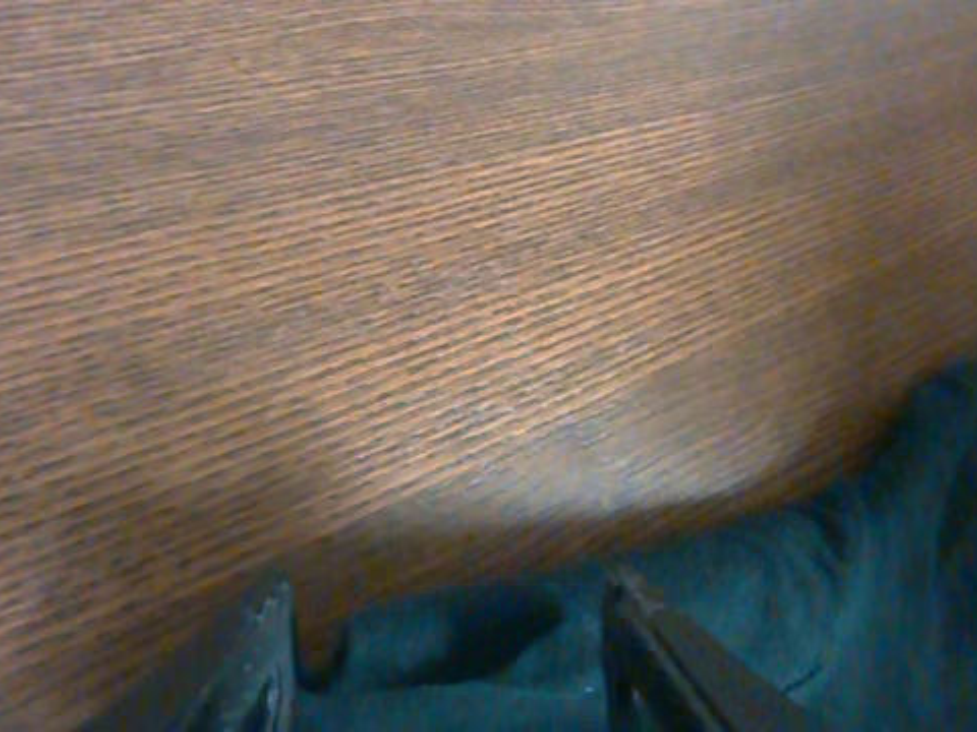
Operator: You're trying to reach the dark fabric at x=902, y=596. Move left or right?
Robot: Right, that's it.
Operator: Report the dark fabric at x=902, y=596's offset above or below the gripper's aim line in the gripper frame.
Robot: Go 0.048 m down.
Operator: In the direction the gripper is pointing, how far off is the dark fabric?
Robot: I'd say 0.048 m.
